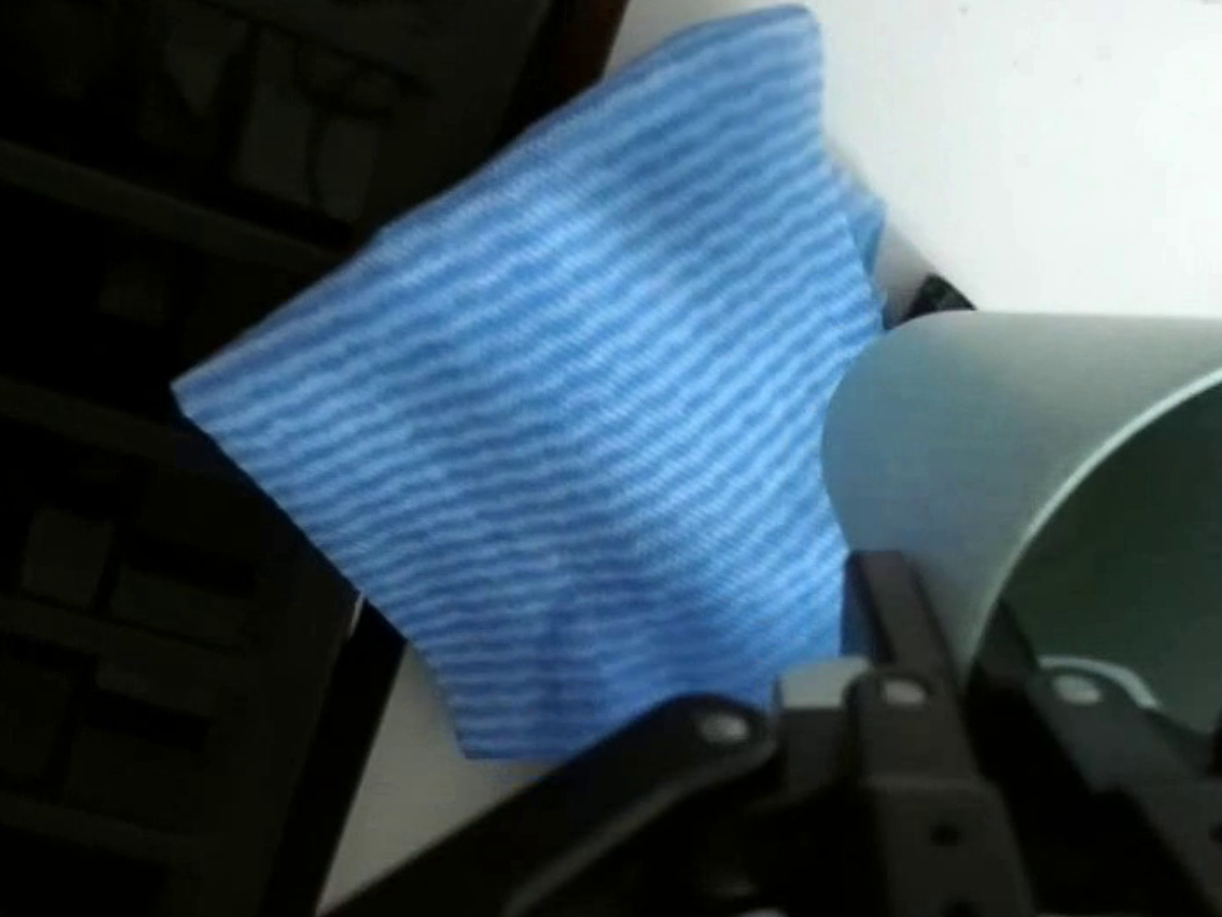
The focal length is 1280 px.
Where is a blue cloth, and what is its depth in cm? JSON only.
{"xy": [518, 410], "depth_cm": 26.9}
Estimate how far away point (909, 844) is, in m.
0.096
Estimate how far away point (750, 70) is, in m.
0.275
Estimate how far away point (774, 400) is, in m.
0.305
